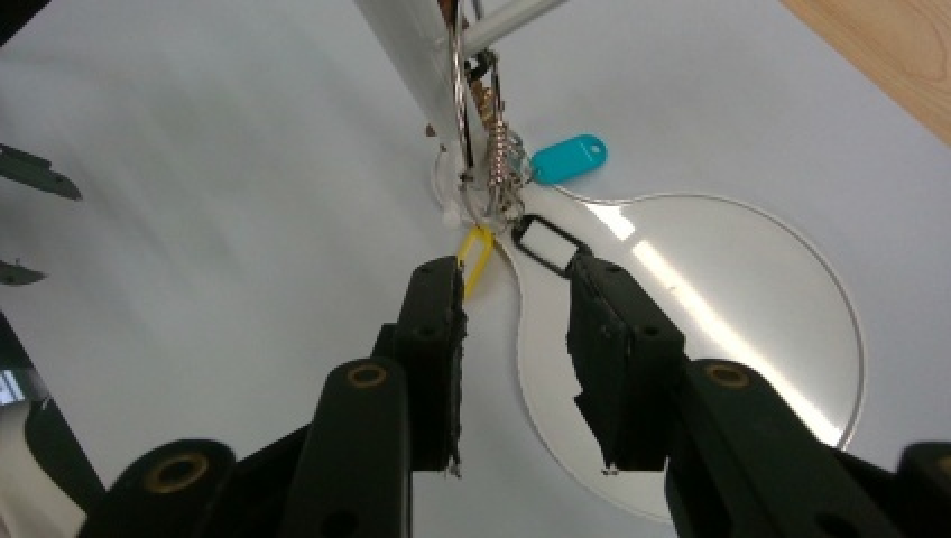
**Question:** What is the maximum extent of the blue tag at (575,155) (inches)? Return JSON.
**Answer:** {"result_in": 1.6}

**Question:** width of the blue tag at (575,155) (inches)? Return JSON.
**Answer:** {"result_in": 0.8}

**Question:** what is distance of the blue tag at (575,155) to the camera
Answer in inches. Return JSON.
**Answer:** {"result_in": 10.7}

